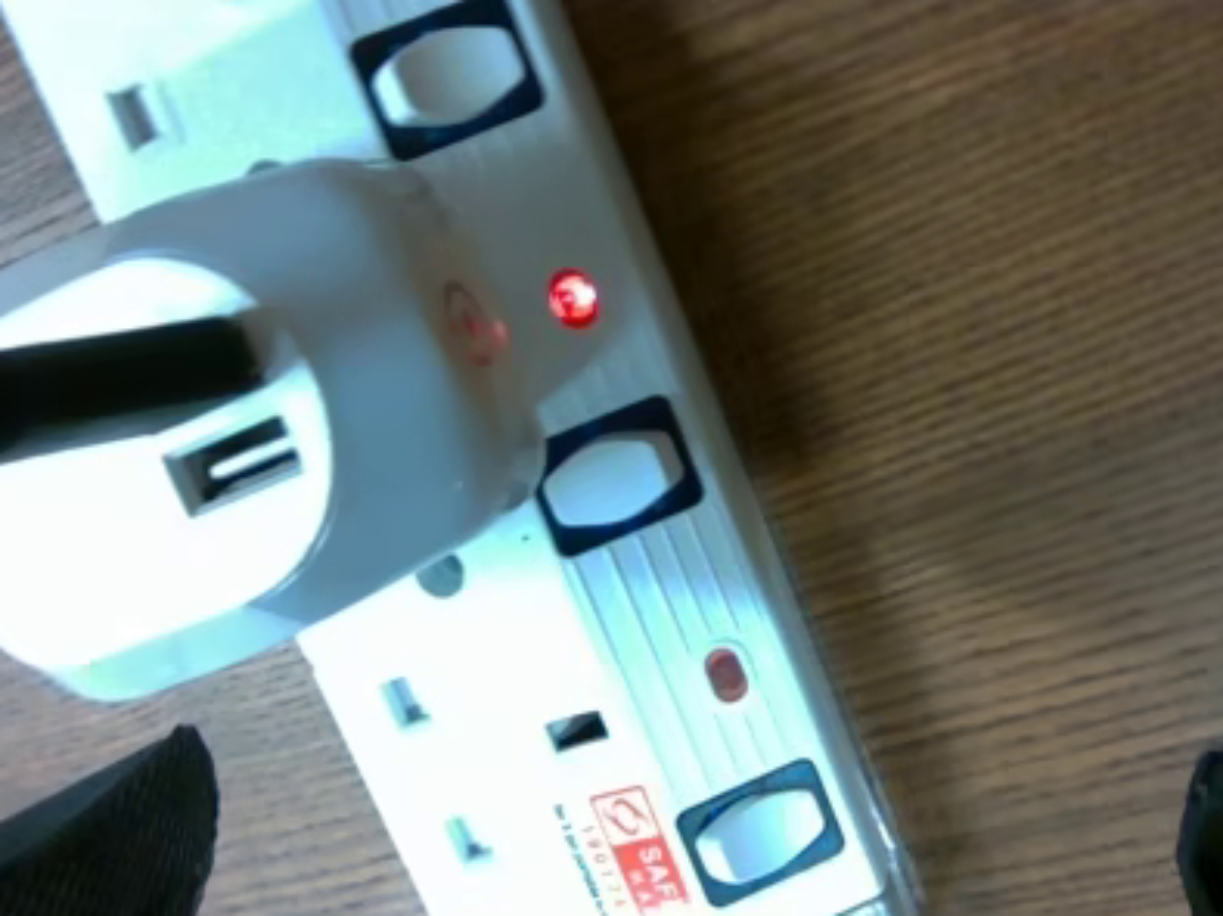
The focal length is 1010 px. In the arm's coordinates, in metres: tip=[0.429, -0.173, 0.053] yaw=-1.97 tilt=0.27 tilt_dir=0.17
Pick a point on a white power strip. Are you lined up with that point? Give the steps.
White power strip: at (650, 678)
Going straight down, the gripper lands at: (747, 627)
Gap right in the image ≈ -0.013 m
Gap up in the image ≈ -0.006 m
Image right, in the arm's axes = (cos(yaw), sin(yaw)) = (cos(-1.97), sin(-1.97)) = (-0.389, -0.921)
Image up, in the arm's axes = (-sin(yaw), cos(yaw)) = (0.921, -0.389)
Move = gap right · image right + gap up · image up = -0.013 · (-0.389, -0.921) + (-0.006) · (0.921, -0.389) = (0.000, 0.014) m
Goal = tip + move = (0.429, -0.173) + (0.000, 0.014) = (0.429, -0.159) m
Distance to move = √(0.000² + 0.014²) = 0.014 m
Lined up (within 0.02 m)? 0.014 < 0.02, so yes
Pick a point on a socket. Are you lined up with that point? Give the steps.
Socket: at (712, 908)
Going straight down, the gripper lands at: (747, 627)
Gap right in the image ≈ -0.004 m
Gap up in the image ≈ -0.040 m
Image right, in the arm's axes = (cos(yaw), sin(yaw)) = (cos(-1.97), sin(-1.97)) = (-0.389, -0.921)
Image up, in the arm's axes = (-sin(yaw), cos(yaw)) = (0.921, -0.389)
Move = gap right · image right + gap up · image up = -0.004 · (-0.389, -0.921) + (-0.040) · (0.921, -0.389) = (-0.035, 0.019) m
Goal = tip + move = (0.429, -0.173) + (-0.035, 0.019) = (0.394, -0.154) m
Distance to move = √((-0.035)² + 0.019²) = 0.040 m
Lined up (within 0.02 m)? 0.040 ≥ 0.02, so no
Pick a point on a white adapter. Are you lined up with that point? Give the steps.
White adapter: at (215, 461)
Going straight down, the gripper lands at: (747, 627)
Gap right in the image ≈ -0.049 m
Gap up in the image ≈ 0.029 m
Image right, in the arm's axes = (cos(yaw), sin(yaw)) = (cos(-1.97), sin(-1.97)) = (-0.389, -0.921)
Image up, in the arm's axes = (-sin(yaw), cos(yaw)) = (0.921, -0.389)
Move = gap right · image right + gap up · image up = -0.049 · (-0.389, -0.921) + 0.029 · (0.921, -0.389) = (0.046, 0.034) m
Goal = tip + move = (0.429, -0.173) + (0.046, 0.034) = (0.475, -0.139) m
Distance to move = √(0.046² + 0.034²) = 0.057 m
Lined up (within 0.02 m)? 0.057 ≥ 0.02, so no
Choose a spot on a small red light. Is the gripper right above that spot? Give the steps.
Small red light: at (569, 299)
Going straight down, the gripper lands at: (747, 627)
Gap right in the image ≈ -0.024 m
Gap up in the image ≈ 0.043 m
Image right, in the arm's axes = (cos(yaw), sin(yaw)) = (cos(-1.97), sin(-1.97)) = (-0.389, -0.921)
Image up, in the arm's axes = (-sin(yaw), cos(yaw)) = (0.921, -0.389)
Move = gap right · image right + gap up · image up = -0.024 · (-0.389, -0.921) + 0.043 · (0.921, -0.389) = (0.049, 0.005) m
Goal = tip + move = (0.429, -0.173) + (0.049, 0.005) = (0.478, -0.168) m
Distance to move = √(0.049² + 0.005²) = 0.049 m
Lined up (within 0.02 m)? 0.049 ≥ 0.02, so no
